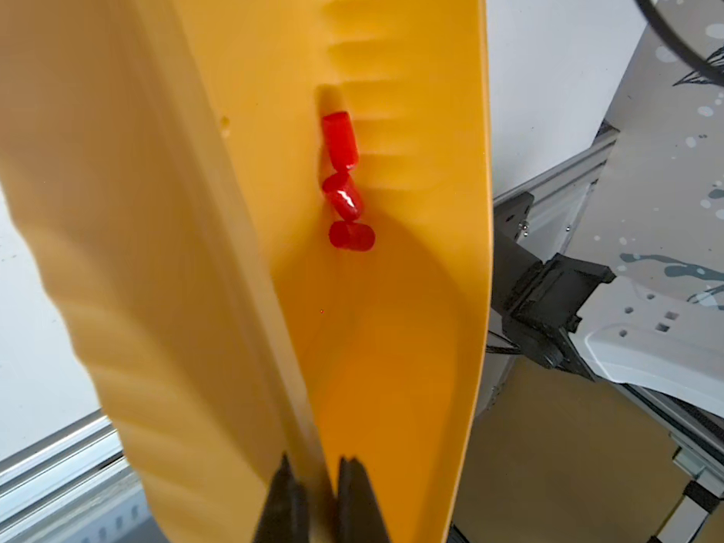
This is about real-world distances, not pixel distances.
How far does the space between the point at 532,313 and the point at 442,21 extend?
0.318 metres

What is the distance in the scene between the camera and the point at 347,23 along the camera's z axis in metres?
0.200

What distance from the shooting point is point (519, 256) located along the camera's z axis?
0.500m

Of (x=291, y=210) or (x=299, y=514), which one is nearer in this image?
(x=299, y=514)

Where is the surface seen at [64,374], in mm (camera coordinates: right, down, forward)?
(-150, 47, 258)

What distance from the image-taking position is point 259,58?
176 mm

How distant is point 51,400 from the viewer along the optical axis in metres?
0.262

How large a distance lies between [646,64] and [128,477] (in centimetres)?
68.4

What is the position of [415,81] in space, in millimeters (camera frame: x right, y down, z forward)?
(22, -76, 212)

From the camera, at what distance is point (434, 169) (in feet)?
0.758

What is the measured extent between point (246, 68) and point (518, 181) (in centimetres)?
42.2

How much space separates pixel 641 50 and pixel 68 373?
2.258 ft

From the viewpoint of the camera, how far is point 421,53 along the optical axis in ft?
0.668

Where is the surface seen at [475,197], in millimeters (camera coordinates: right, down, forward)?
(49, -32, 229)

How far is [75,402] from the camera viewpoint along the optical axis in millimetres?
274

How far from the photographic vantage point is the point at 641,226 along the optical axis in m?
0.735

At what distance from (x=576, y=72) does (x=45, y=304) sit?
479 millimetres

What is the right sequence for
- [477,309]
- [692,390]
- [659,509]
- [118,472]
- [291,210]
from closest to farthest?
1. [291,210]
2. [477,309]
3. [118,472]
4. [692,390]
5. [659,509]

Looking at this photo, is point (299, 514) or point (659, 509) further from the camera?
point (659, 509)

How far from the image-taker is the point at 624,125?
688mm

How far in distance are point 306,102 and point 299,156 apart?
0.022 meters

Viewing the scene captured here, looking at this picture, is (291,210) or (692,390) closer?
(291,210)

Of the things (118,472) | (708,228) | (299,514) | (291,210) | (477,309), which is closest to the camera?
(299,514)
